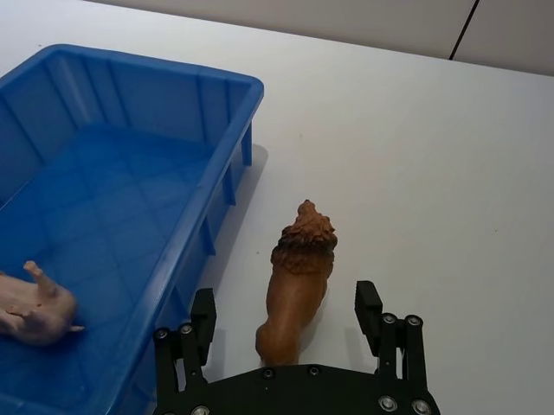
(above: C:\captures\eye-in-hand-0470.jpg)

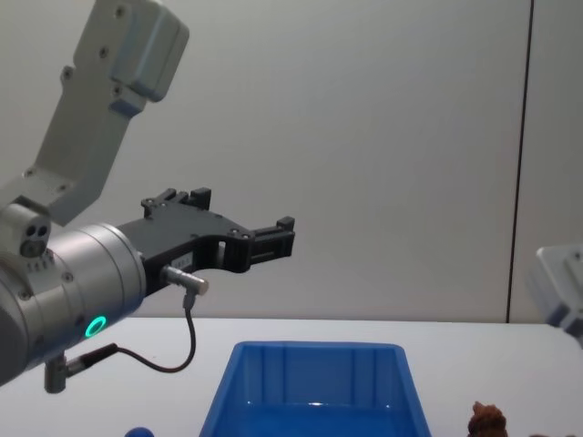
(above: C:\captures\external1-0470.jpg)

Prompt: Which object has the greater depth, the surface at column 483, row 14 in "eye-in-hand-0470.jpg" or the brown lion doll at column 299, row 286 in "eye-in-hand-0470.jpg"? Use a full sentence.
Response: Of the pair the surface at column 483, row 14 in "eye-in-hand-0470.jpg" and the brown lion doll at column 299, row 286 in "eye-in-hand-0470.jpg", the one farther out is the surface at column 483, row 14 in "eye-in-hand-0470.jpg".

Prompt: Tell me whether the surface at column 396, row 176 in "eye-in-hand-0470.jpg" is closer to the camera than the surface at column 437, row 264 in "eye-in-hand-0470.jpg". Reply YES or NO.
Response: NO

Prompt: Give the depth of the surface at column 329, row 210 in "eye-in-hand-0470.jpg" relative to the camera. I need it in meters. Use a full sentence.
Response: The distance from the camera to the surface at column 329, row 210 in "eye-in-hand-0470.jpg" is 0.280 metres.

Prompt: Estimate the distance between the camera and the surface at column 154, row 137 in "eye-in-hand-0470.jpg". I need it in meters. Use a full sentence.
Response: The surface at column 154, row 137 in "eye-in-hand-0470.jpg" has a depth from the camera of 0.310 metres.

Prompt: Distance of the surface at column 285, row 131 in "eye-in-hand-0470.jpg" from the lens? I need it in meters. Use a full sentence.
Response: From the lens, the surface at column 285, row 131 in "eye-in-hand-0470.jpg" is about 0.335 metres away.

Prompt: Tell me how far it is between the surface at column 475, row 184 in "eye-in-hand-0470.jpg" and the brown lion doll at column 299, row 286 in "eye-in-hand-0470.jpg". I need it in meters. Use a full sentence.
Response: The Euclidean distance from the surface at column 475, row 184 in "eye-in-hand-0470.jpg" to the brown lion doll at column 299, row 286 in "eye-in-hand-0470.jpg" measures 0.224 metres.

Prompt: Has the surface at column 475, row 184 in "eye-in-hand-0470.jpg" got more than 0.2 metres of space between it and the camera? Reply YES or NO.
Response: YES

